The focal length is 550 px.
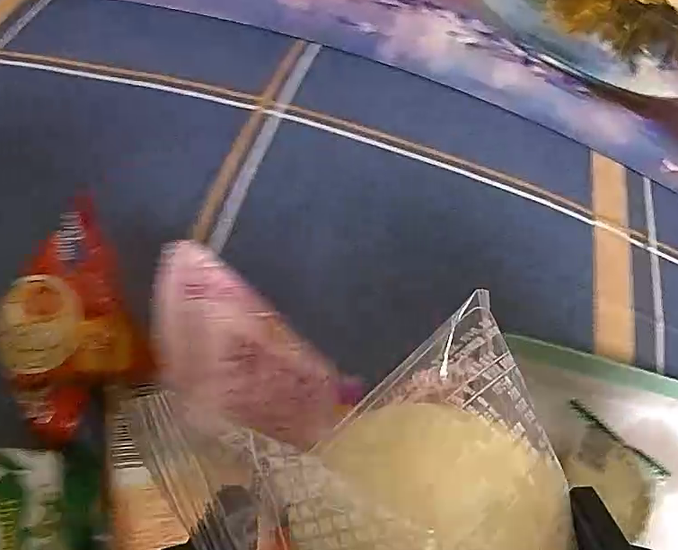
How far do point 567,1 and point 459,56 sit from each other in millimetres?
74

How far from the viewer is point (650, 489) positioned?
19.4 centimetres

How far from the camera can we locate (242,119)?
279 mm

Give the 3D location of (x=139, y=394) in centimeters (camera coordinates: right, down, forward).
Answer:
(-6.7, 3.8, 17.3)

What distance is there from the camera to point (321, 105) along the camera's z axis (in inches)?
11.59

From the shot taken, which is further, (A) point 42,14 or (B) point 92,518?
(A) point 42,14

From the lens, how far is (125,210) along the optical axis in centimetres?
24.1

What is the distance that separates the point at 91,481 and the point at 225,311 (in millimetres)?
86

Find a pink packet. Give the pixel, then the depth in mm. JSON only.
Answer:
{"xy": [235, 348], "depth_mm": 141}

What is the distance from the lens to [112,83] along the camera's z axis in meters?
0.278

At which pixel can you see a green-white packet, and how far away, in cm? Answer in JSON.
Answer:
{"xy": [1, 500], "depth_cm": 15.0}

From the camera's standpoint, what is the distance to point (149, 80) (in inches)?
11.16

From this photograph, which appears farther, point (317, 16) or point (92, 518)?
point (317, 16)

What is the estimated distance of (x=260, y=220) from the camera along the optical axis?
250 mm

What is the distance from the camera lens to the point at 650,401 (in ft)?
0.754

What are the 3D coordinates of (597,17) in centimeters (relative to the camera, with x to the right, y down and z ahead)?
(13.9, -15.2, 26.4)

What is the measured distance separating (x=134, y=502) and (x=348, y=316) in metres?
0.118

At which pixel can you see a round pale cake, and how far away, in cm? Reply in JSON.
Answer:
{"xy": [433, 535], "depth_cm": 9.0}

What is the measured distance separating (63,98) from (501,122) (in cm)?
25.5

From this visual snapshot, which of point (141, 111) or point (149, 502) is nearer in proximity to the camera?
point (149, 502)
